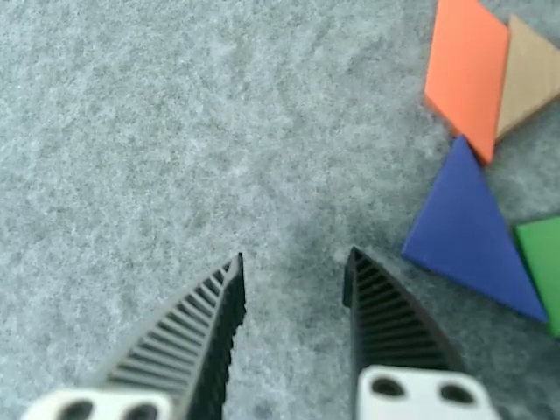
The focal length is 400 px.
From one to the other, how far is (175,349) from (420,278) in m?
0.091

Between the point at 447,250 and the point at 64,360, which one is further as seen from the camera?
the point at 64,360

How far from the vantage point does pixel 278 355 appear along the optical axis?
0.149 metres

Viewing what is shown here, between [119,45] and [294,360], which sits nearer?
[294,360]

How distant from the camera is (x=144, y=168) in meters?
0.177

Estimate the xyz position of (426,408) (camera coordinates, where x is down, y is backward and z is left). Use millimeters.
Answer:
(35, -70, -27)

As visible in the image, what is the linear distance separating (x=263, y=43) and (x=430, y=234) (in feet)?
0.340

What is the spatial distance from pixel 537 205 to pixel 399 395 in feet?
0.316

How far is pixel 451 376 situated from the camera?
0.247 feet

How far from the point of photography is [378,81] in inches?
6.12

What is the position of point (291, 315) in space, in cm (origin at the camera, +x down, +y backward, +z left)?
(4.1, -15.1, -0.8)

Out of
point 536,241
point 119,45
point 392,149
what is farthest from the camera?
point 119,45

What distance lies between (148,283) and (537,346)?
14.4cm

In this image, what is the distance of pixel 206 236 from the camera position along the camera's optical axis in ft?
0.534

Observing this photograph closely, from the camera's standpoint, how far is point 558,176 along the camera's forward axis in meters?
0.135

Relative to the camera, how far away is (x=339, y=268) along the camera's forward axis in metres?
0.150

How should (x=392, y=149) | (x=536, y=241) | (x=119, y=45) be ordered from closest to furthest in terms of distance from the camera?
(x=536, y=241)
(x=392, y=149)
(x=119, y=45)

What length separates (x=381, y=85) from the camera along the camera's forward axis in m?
0.155

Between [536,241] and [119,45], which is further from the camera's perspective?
[119,45]

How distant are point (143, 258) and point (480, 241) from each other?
130mm

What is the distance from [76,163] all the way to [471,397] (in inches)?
7.40

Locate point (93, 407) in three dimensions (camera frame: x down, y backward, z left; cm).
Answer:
(3.4, -6.8, 3.0)

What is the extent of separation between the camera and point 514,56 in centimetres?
14.2
